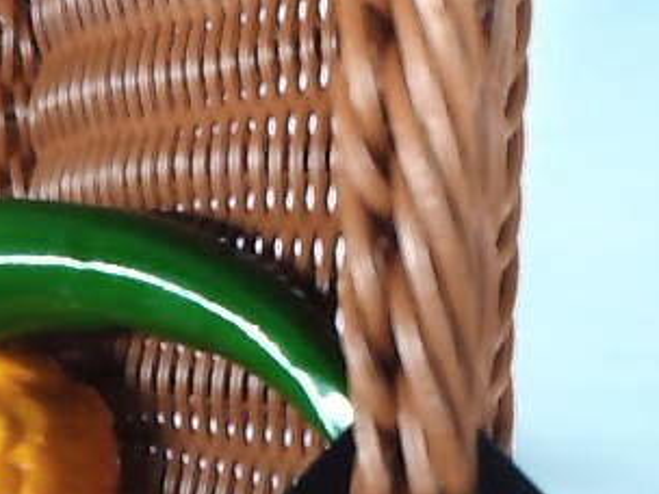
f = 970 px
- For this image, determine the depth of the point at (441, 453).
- Approx. 9.8 centimeters.
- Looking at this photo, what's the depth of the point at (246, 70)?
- Approx. 19.0 centimeters.
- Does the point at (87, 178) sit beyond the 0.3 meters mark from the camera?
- No.
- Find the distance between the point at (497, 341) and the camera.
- Approx. 11.7 centimeters.
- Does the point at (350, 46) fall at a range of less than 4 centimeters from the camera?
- No.
